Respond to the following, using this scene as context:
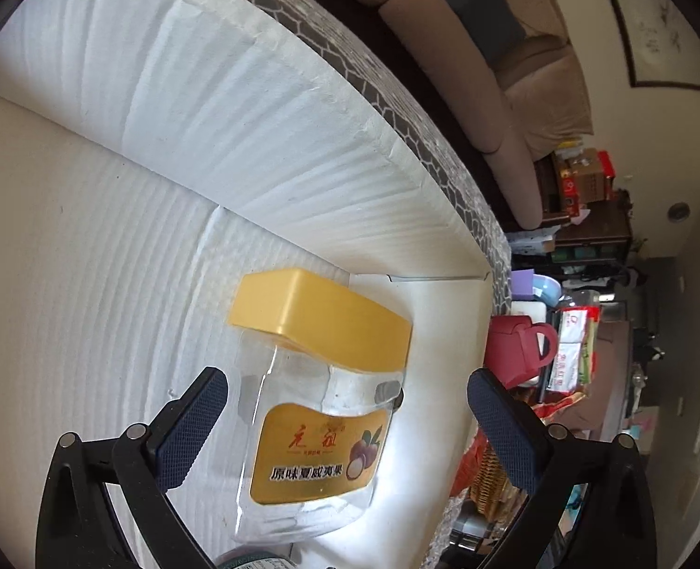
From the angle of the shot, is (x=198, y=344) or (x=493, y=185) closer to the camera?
(x=198, y=344)

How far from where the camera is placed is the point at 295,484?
9.8 cm

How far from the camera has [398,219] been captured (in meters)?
0.11

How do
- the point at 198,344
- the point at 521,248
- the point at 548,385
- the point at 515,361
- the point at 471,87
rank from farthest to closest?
1. the point at 521,248
2. the point at 471,87
3. the point at 548,385
4. the point at 515,361
5. the point at 198,344

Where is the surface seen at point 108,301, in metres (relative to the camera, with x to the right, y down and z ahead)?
(-0.107, 0.007, 0.095)

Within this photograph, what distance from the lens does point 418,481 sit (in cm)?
12.7

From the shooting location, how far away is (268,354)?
0.16 m

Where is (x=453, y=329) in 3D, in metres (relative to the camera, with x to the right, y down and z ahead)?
(0.057, 0.025, 0.149)

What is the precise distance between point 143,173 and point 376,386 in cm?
17.2

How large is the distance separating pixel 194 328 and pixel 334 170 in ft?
0.33

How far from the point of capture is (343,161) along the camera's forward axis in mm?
82

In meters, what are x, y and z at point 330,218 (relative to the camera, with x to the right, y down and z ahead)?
(-0.008, -0.029, 0.122)

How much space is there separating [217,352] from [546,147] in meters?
1.74

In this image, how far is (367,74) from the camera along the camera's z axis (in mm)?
243

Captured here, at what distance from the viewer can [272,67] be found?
51 millimetres

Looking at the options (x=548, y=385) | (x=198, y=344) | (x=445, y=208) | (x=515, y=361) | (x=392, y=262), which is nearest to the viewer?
(x=445, y=208)

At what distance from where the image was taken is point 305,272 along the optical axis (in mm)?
107

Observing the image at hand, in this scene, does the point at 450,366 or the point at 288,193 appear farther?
the point at 450,366

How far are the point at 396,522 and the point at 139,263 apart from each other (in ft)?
0.63

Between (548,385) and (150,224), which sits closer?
(150,224)

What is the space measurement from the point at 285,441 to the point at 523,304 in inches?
22.88

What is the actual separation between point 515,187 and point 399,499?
1.23 m

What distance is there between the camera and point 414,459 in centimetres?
13.4
